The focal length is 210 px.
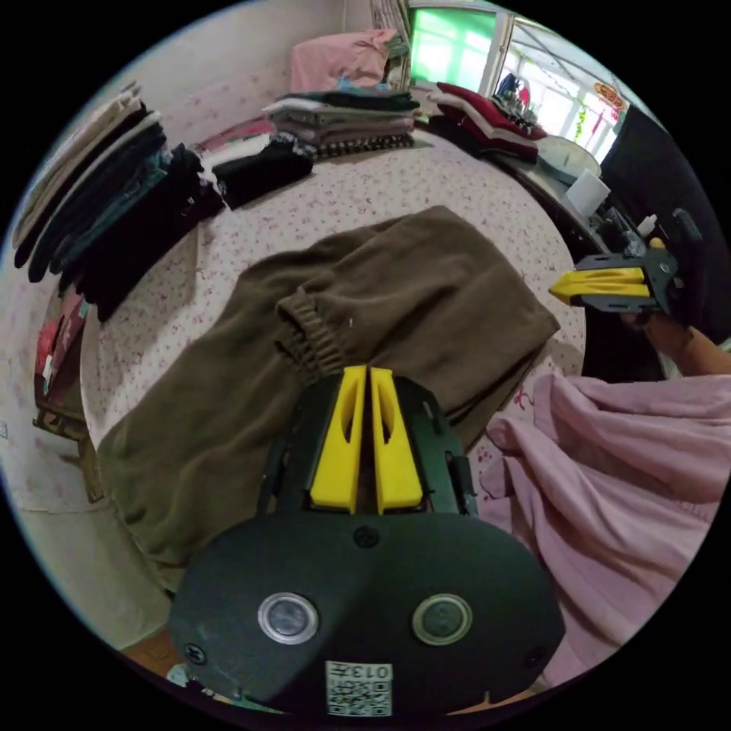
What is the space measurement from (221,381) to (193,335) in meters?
0.15

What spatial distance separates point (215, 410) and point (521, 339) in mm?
478

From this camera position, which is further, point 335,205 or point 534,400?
point 335,205

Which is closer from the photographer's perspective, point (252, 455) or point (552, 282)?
point (252, 455)

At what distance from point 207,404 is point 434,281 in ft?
1.27

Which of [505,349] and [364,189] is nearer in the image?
[505,349]

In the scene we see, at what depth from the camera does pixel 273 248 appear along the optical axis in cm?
37.1

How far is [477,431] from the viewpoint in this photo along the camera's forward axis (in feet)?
0.84

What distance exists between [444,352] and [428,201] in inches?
16.89

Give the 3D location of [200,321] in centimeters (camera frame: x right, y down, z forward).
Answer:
(-31.2, -9.4, 32.3)

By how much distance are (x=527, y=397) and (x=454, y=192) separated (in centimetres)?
57.5

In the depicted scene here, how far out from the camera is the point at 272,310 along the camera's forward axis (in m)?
0.30

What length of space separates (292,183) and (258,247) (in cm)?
28.0

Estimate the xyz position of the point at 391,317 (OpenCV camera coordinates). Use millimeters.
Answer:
(32, -72, 280)

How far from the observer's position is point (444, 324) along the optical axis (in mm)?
300

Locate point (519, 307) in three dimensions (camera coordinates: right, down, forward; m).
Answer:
(0.275, -0.116, 0.320)

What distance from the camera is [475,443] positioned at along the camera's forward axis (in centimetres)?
26.8

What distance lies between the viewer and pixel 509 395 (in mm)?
300

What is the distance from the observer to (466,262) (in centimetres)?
33.5

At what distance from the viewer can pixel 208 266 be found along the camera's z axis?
36.2 centimetres

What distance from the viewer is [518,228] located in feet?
1.41
